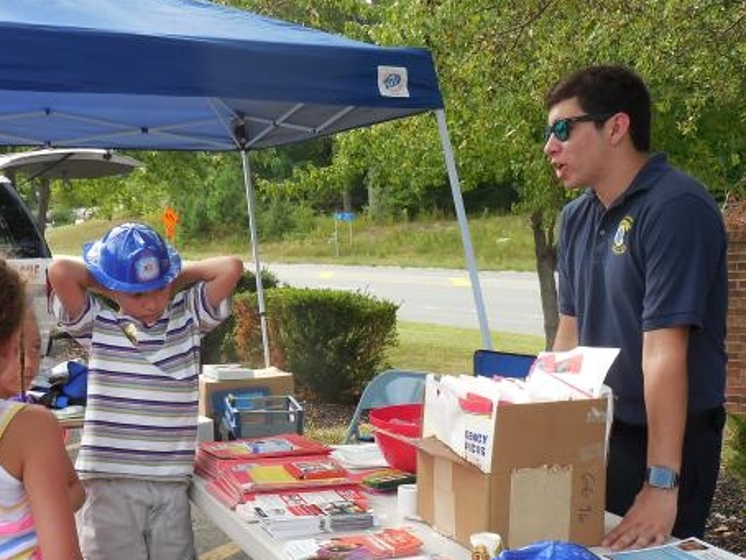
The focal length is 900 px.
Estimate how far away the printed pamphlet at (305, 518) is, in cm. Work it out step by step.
Edge pixels: (241, 517), (372, 507)
Actual size ≈ 34.1 cm
Size in the image = √((372 - 241)² + (517 - 507)²) = 131 px
Distance from the camera = focal length · actual size / size in the image = 900 · 34.1 / 131 = 234.3 cm
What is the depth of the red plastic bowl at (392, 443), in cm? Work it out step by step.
Edge pixels: (410, 403), (410, 475)
Actual size ≈ 22.9 cm
Size in the image = 475 - 403 = 72 px
Distance from the camera = focal length · actual size / size in the image = 900 · 22.9 / 72 = 286.2 cm
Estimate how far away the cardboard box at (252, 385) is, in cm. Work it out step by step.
Edge pixels: (198, 393), (293, 393)
Actual size ≈ 37.1 cm
Size in the image = 293 - 198 = 95 px
Distance from the camera = focal length · actual size / size in the image = 900 · 37.1 / 95 = 351.5 cm
